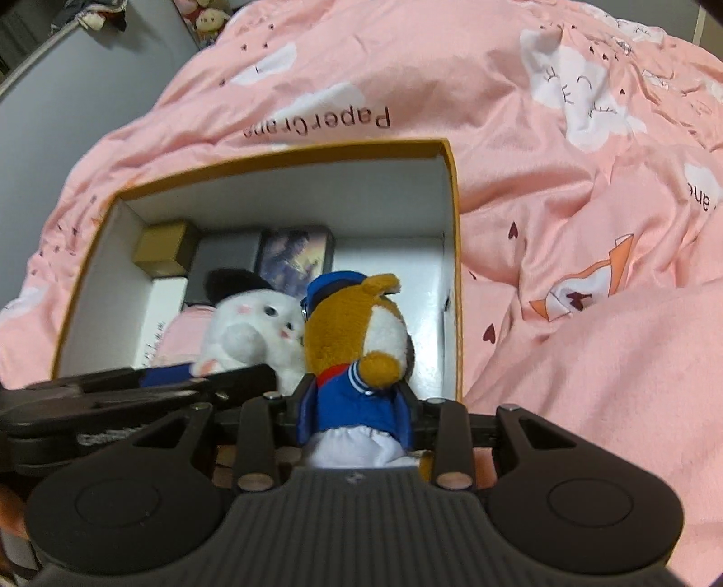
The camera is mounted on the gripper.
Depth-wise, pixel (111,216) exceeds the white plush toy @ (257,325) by 62 mm.
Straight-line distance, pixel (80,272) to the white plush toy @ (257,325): 193 mm.
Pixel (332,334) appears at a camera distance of 134 mm.
